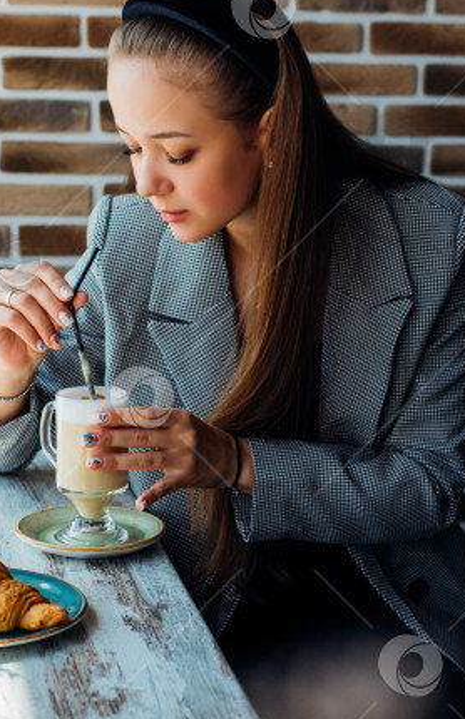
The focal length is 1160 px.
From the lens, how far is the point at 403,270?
5.42 feet

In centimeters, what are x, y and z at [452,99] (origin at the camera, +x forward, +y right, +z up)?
(231, 44, 52)

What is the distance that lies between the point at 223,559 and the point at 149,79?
2.14ft

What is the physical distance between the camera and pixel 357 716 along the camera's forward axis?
146 cm

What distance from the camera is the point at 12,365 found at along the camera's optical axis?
1541 millimetres

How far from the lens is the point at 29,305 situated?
148 centimetres

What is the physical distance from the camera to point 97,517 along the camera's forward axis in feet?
4.46

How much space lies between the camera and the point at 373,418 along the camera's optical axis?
5.34 feet

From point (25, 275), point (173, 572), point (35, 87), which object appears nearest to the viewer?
point (173, 572)

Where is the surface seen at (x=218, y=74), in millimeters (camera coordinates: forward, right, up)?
(1534, -19, 381)

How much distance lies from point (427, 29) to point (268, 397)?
1043mm

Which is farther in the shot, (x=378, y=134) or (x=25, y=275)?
(x=378, y=134)

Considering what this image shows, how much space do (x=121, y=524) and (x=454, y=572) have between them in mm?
523

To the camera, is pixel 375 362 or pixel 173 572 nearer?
pixel 173 572

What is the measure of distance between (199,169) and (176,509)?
472 mm

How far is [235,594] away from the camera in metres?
1.60

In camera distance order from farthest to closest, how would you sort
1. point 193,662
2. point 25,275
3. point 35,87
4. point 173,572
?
point 35,87 > point 25,275 > point 173,572 > point 193,662

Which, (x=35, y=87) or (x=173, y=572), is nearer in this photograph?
(x=173, y=572)

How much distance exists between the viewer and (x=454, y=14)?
7.52 feet

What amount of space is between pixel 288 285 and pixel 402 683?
1.80ft

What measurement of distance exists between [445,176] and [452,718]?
119 cm

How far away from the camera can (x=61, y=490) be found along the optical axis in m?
1.39

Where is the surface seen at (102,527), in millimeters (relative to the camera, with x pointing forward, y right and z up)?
(1345, -149, -192)
